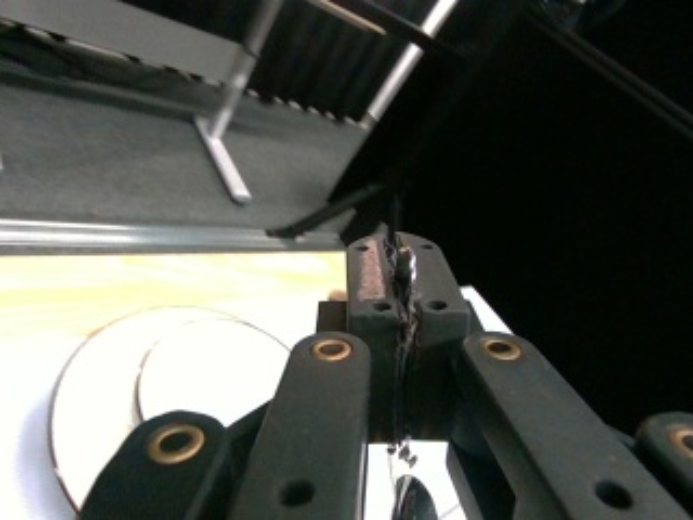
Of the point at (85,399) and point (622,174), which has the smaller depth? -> The point at (85,399).
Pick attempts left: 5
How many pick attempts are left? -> There are 5 pick attempts left.
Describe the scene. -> A dark gripper with its jaws together reaches over a brightly lit, pale tabletop with a round white item on the left. Beyond the table are a grey floor, a piece of furniture with a silvery leg and a dark curtain. A large black area fills the right side.
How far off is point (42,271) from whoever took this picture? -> ~0.372 m.
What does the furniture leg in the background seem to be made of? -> It seems to be made of metal.
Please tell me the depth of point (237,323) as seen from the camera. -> ~0.312 m.
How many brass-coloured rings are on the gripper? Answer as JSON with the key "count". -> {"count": 4}
